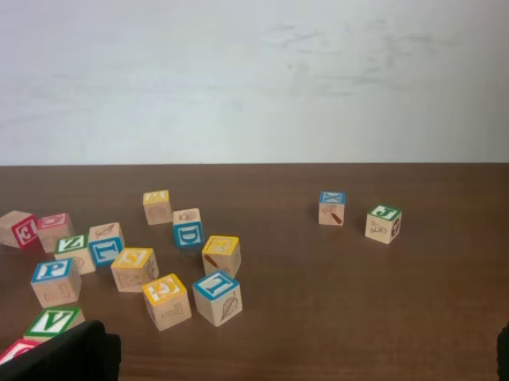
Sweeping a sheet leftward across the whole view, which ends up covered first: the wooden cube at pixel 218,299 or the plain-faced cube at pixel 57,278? The wooden cube.
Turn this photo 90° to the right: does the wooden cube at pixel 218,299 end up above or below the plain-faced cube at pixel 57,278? Below.
